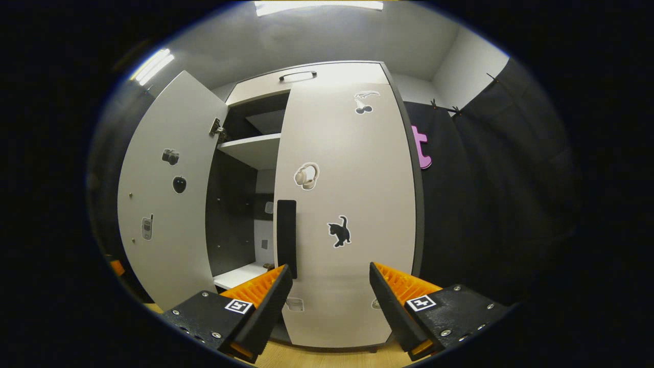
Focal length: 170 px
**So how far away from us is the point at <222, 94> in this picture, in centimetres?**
114.4

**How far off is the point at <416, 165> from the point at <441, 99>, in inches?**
66.9

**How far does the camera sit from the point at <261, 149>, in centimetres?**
44.9

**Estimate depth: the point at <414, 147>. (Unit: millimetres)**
277

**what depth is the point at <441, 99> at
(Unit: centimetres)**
116.6

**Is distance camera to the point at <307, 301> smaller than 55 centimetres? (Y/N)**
Y

